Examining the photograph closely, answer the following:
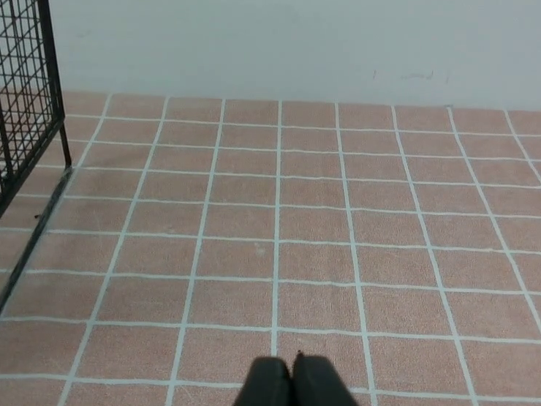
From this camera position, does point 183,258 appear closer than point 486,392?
No

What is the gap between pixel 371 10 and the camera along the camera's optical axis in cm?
57.6

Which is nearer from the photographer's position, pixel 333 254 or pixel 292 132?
pixel 333 254

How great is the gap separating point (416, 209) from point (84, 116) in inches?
11.67

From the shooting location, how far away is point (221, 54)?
60.0 centimetres

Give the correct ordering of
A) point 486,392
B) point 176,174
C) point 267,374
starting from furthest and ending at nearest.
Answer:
point 176,174 > point 486,392 > point 267,374

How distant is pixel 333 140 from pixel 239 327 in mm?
240

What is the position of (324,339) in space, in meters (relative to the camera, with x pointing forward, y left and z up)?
(0.363, -0.030, -0.075)

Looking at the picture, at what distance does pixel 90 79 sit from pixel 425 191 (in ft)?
1.059

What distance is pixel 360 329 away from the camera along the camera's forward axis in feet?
1.216

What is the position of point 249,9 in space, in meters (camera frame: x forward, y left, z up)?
(0.576, 0.018, 0.165)

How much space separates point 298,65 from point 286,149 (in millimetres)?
100

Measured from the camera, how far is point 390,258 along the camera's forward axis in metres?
0.427

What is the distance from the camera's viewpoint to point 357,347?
0.358 metres

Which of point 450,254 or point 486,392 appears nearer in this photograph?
point 486,392

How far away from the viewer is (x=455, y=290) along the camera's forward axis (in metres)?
0.402

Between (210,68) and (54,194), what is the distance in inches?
8.09

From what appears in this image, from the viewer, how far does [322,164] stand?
1.731 feet

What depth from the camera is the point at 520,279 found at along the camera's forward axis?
1.361 ft

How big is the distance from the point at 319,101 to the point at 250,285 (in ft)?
0.903

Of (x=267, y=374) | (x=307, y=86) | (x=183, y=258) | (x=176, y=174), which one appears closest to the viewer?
(x=267, y=374)

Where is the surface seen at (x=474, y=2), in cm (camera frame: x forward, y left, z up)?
(57.1, -17.2, 16.9)

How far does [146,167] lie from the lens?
0.513 meters
